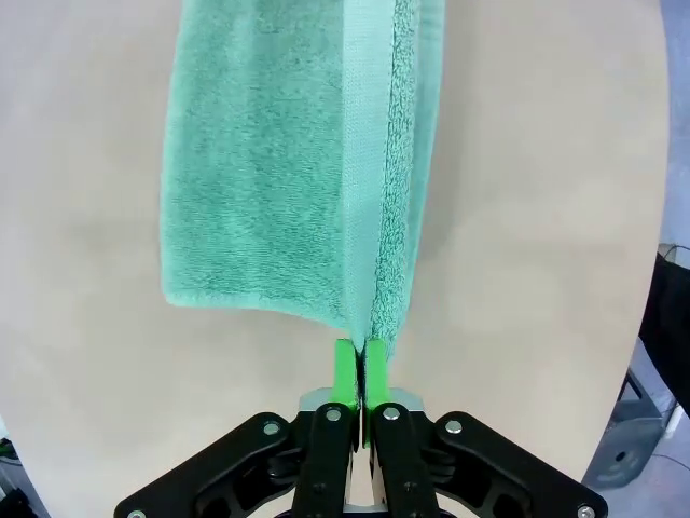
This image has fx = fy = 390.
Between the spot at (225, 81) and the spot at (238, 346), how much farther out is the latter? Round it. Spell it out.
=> Four centimetres
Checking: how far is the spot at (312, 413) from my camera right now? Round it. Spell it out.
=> Eleven centimetres
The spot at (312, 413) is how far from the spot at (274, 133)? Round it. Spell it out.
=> Fifteen centimetres
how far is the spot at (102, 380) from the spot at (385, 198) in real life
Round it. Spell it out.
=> Twenty-seven centimetres
